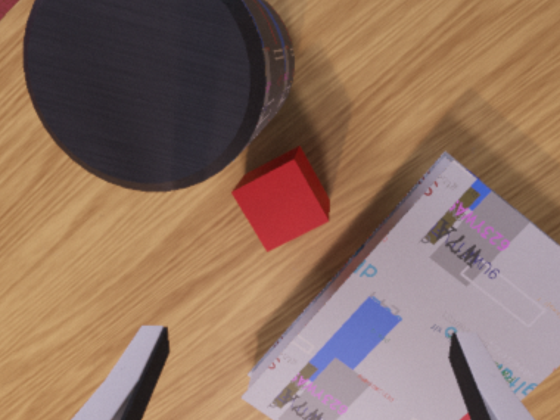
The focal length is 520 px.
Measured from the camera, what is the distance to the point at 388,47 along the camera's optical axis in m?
0.247

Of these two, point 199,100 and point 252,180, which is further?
point 252,180

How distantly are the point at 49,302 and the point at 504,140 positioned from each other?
0.882 ft

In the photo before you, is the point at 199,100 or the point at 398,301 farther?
the point at 398,301

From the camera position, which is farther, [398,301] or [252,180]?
[398,301]

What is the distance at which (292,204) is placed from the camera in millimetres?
241

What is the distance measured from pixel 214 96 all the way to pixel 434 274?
0.514 feet

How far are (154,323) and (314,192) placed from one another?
0.133 m

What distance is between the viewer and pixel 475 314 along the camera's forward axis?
26.2 cm

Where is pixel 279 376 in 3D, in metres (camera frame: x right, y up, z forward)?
(0.000, -0.091, 0.285)

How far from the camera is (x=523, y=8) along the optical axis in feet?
0.767

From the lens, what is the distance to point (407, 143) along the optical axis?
0.260 meters

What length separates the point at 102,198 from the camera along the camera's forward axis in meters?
0.288

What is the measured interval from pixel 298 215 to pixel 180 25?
11.6 centimetres

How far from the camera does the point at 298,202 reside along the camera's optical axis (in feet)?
0.790

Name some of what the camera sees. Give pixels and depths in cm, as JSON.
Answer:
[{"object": "cube", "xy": [283, 199], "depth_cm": 24.1}, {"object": "book", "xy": [403, 317], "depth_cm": 26.6}, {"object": "can", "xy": [154, 65], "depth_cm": 15.3}]

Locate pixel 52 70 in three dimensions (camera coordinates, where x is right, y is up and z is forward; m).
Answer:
(-0.067, 0.041, 0.157)

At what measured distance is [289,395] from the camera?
0.289 m
